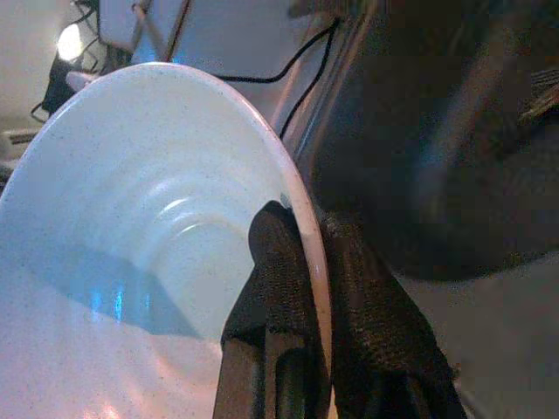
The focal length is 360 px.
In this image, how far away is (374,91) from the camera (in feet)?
1.33

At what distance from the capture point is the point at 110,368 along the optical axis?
15.6 centimetres

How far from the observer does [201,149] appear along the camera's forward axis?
13.2 centimetres

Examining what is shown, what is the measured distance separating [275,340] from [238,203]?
0.08 meters

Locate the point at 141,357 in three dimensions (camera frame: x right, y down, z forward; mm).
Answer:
(-63, 62, 156)

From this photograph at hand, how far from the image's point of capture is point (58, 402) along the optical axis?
14.9cm

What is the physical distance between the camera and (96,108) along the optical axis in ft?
0.42

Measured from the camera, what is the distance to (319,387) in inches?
2.52

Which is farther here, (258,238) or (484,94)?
(484,94)

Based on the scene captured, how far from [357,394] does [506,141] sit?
391 mm

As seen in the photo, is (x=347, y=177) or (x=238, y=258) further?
(x=347, y=177)

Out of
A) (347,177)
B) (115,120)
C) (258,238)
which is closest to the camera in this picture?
(258,238)

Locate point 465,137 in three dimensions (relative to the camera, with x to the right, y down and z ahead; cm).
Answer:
(21.1, -9.3, 40.7)

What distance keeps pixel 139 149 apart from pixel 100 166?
21 mm

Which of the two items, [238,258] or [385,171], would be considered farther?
[385,171]

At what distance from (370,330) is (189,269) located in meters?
0.11

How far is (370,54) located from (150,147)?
33.3cm

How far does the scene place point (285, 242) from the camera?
76mm

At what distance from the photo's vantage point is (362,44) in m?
0.39

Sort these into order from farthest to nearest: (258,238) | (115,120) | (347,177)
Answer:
(347,177) > (115,120) > (258,238)

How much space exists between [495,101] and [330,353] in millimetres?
427

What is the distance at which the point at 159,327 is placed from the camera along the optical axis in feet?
0.51

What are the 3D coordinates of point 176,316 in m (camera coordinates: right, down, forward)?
(-0.046, 0.043, 0.153)
